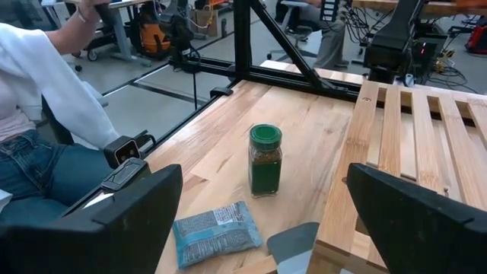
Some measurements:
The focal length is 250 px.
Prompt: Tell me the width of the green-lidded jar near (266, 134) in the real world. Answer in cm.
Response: Around 4.4 cm across.

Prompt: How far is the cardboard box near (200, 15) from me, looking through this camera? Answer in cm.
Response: That's 337.8 cm.

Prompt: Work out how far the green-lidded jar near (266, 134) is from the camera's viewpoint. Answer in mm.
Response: 334 mm.

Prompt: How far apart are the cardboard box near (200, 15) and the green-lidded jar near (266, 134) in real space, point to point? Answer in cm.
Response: It's about 351.9 cm.

